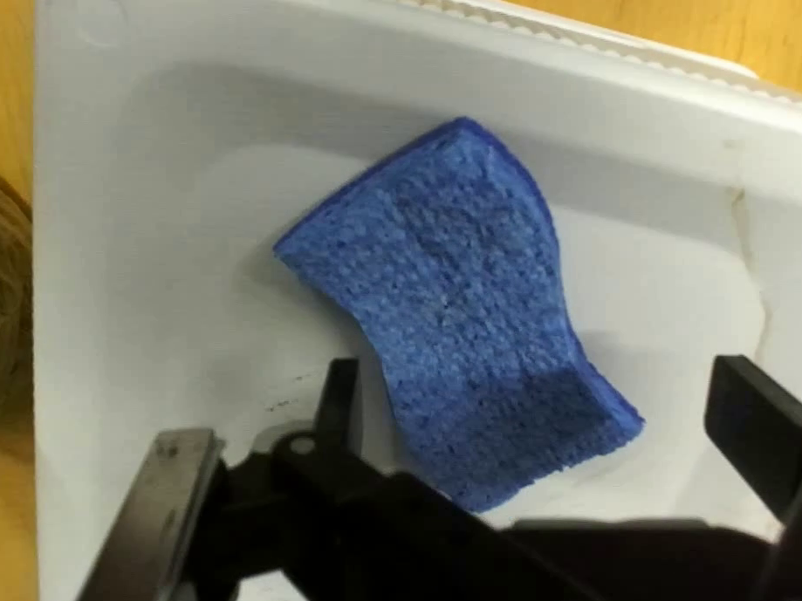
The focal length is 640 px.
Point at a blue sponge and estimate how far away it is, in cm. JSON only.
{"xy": [459, 306], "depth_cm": 18.2}
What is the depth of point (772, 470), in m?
0.14
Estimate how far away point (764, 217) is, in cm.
18.3
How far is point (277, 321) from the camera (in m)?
0.20
